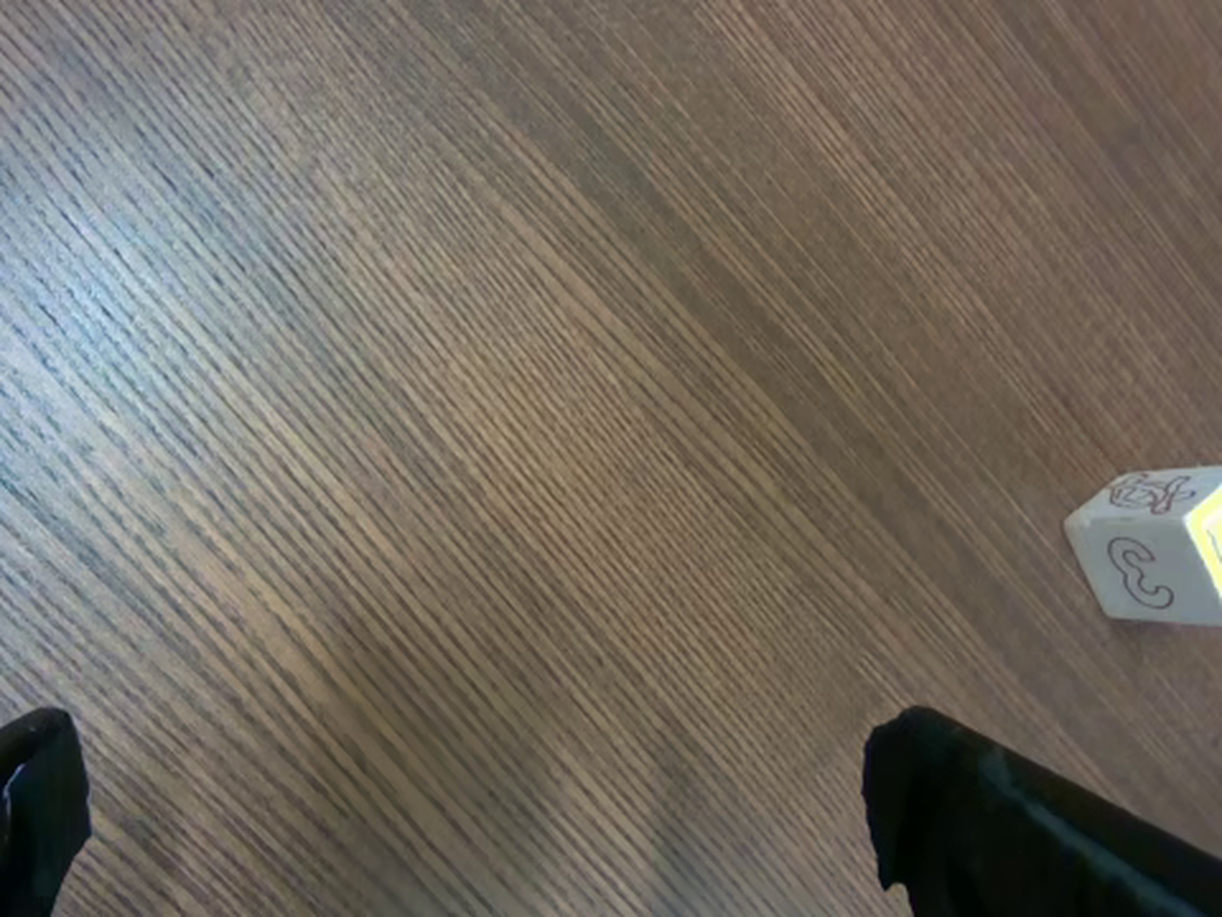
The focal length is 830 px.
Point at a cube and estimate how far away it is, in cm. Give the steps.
Pixel: (1187, 559)
Opposite edges: (1175, 469), (1187, 621)
Size in pixels = √((1187 − 1175)² + (621 − 469)²) = 152 px
Real size ≈ 3.8 cm
Depth = focal length × real size / size in pixels = 830 × 3.8 / 152 = 20.8 cm
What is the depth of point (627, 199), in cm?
19.5
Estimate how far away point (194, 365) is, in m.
0.159
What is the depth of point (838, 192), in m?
0.215
